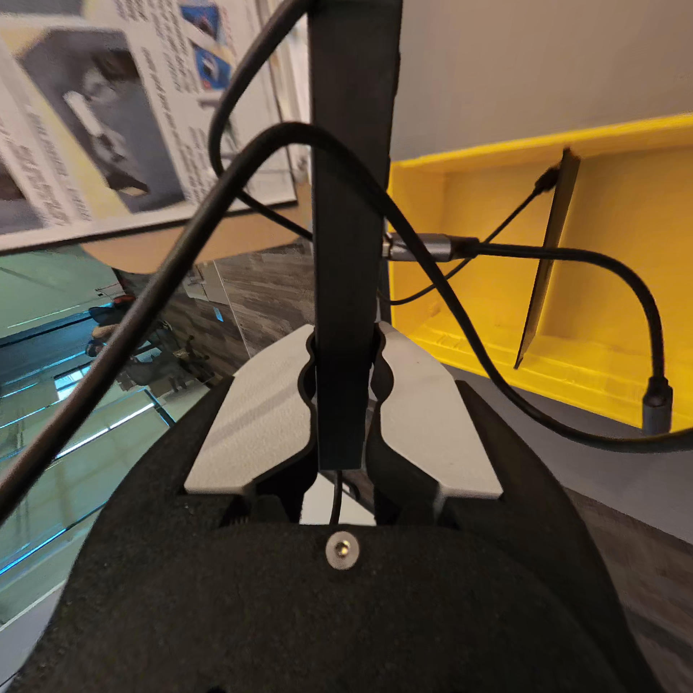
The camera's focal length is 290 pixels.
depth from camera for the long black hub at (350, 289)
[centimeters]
9.8
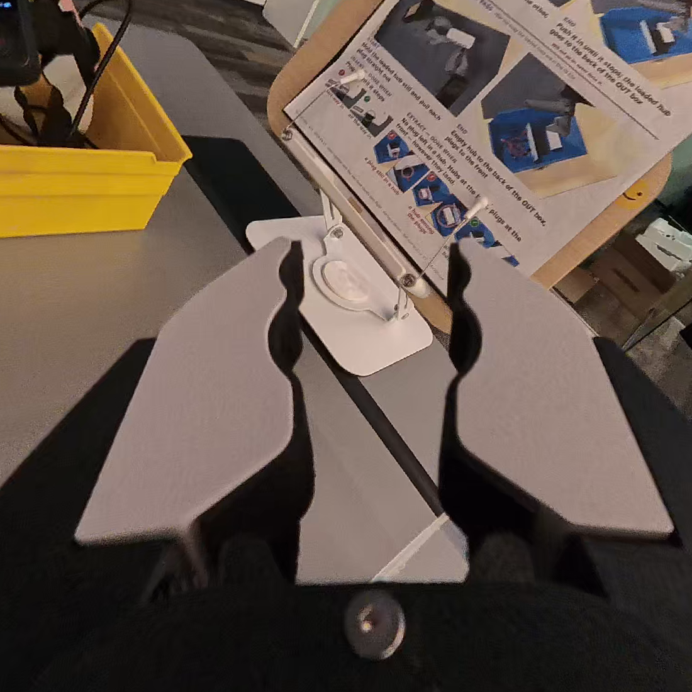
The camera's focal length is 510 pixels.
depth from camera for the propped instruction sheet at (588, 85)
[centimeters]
36.2
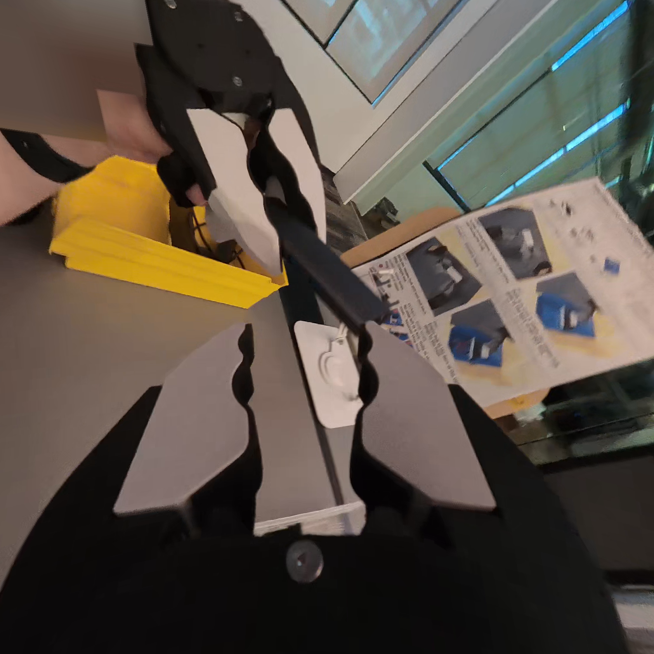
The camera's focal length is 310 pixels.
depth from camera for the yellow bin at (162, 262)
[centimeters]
39.4
